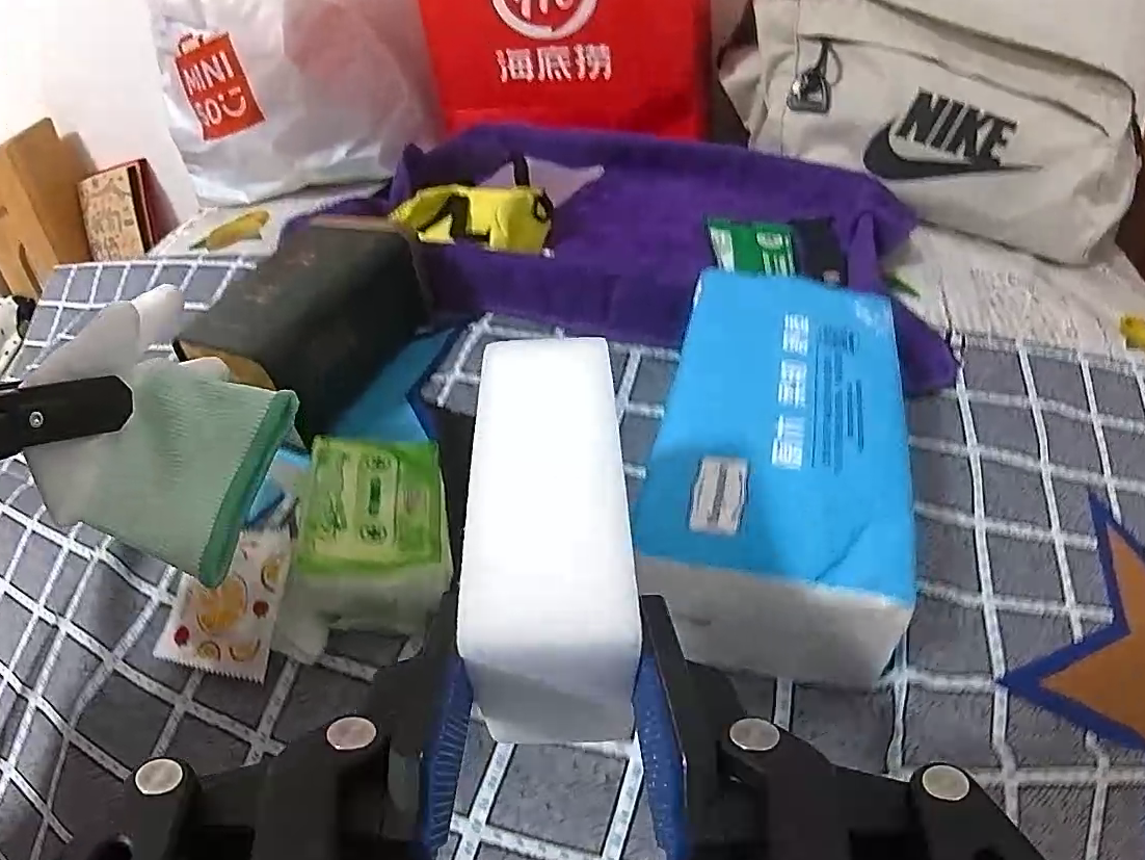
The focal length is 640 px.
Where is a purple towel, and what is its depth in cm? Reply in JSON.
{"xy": [643, 230], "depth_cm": 40.3}
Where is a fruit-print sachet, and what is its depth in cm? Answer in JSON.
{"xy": [227, 605], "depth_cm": 22.7}
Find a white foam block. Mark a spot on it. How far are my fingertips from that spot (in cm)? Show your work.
Where the fingertips would meet: pixel (556, 624), depth ≈ 12.9 cm
White foam block: pixel (550, 492), depth ≈ 11.2 cm
Forward = object depth - fingertip depth = 11.2 - 12.9 = -1.7 cm
Right of the fingertips ≈ -0.1 cm
Down from the fingertips ≈ -2.9 cm
Total distance = √(forward² + right² + down²) = √((-1.7)² + (-0.1)² + (-2.9)²) = 3.4 cm
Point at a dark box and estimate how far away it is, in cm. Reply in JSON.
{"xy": [322, 323], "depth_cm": 28.0}
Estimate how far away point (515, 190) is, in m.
0.381
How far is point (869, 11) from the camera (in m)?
0.347
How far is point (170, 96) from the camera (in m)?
0.463
